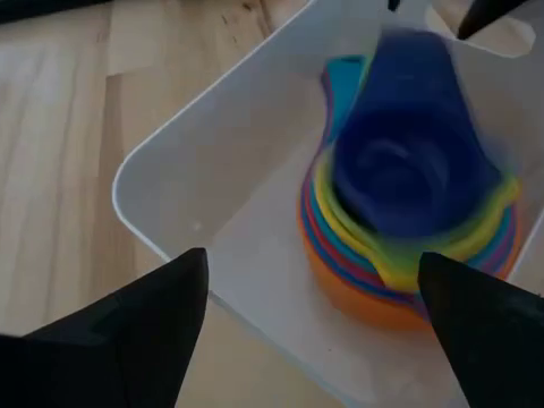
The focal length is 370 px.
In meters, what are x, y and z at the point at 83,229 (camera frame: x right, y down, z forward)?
(-0.115, 0.016, 0.229)

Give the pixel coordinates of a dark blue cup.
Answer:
(406, 160)

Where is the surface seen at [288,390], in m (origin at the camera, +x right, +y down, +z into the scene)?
(0.008, 0.085, 0.165)

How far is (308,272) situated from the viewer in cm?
19.3

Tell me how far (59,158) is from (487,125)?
0.941ft

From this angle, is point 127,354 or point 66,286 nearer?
point 127,354

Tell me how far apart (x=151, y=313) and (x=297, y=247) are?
5.37 inches

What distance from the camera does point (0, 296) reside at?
8.28 inches

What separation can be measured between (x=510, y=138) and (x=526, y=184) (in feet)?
0.100

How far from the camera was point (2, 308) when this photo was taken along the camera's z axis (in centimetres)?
20.6

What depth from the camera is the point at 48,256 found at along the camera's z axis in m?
0.221

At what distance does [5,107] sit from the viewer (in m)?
0.304

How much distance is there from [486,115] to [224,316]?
19.4cm

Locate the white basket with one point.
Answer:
(168, 170)

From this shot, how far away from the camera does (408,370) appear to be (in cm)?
16.2

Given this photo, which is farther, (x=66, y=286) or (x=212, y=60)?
(x=212, y=60)

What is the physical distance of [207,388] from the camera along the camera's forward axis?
0.560 ft

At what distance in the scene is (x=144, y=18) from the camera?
352mm

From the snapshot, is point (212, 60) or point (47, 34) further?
point (47, 34)
